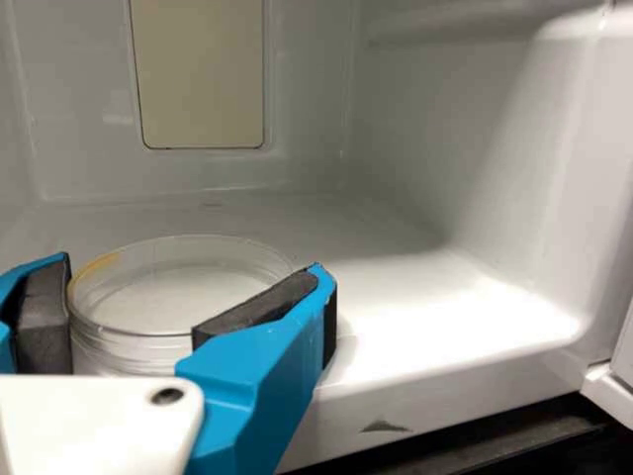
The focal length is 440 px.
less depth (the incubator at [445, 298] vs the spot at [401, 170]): incubator at [445, 298]
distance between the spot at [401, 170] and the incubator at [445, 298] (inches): 5.8
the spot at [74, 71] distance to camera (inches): 13.7
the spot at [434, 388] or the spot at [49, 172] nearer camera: spot at [434, 388]
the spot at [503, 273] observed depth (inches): 9.7
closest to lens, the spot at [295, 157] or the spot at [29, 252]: spot at [29, 252]
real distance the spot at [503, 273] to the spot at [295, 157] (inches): 9.5
